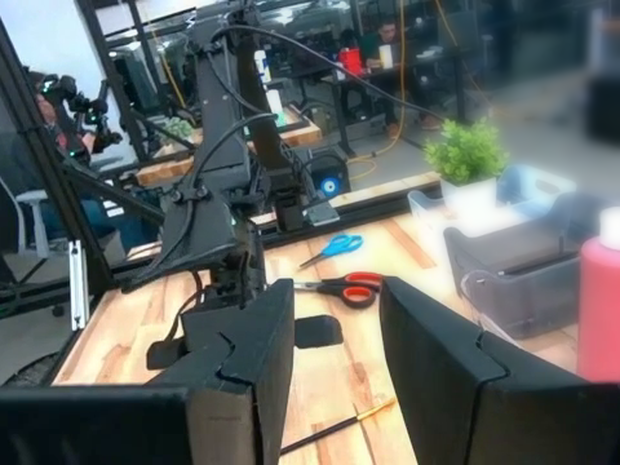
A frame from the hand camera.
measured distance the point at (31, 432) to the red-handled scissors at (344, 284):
56.7 cm.
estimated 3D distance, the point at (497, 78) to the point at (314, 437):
511.1 cm.
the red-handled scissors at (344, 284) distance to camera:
59.3 cm.
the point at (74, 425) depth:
3.3 cm.
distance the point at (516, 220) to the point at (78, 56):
380.6 cm.
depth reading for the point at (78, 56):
335.8 cm.
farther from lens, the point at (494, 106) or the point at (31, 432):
The point at (494, 106).
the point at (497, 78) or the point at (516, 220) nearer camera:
The point at (516, 220).
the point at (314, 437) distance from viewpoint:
38.7 cm.
